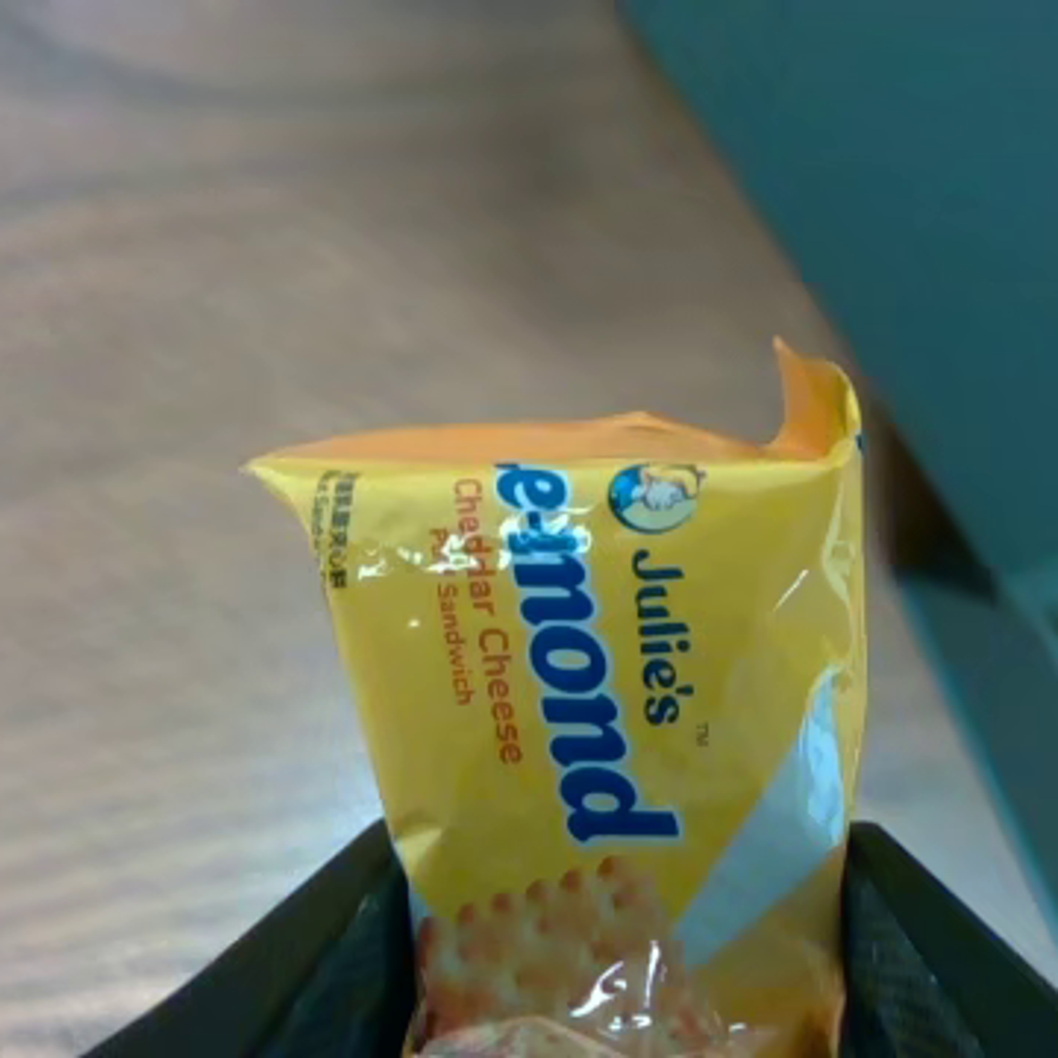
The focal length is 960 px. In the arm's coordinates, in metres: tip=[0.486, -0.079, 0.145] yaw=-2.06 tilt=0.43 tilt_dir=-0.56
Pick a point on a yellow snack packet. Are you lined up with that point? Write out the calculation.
Yellow snack packet: at (592, 574)
Where the gripper would land: (612, 868)
Offset right in the picture ≈ -0.003 m
Offset up in the picture ≈ 0.030 m
Picture right, in the arm's axes = (cos(yaw), sin(yaw)) = (cos(-2.06), sin(-2.06)) = (-0.470, -0.883)
Picture up, in the arm's axes = (-sin(yaw), cos(yaw)) = (0.883, -0.470)
Move = offset right * picture right + offset up * picture up = -0.003 * (-0.470, -0.883) + 0.030 * (0.883, -0.470) = (0.028, -0.011) m
Goal = tip + move = (0.486, -0.079) + (0.028, -0.011) = (0.514, -0.090) m
Length of the move = sqrt(0.028^2 + (-0.011)^2) = 0.030 m
Lined up (within 0.02 m)? 0.030 >= 0.02, so no
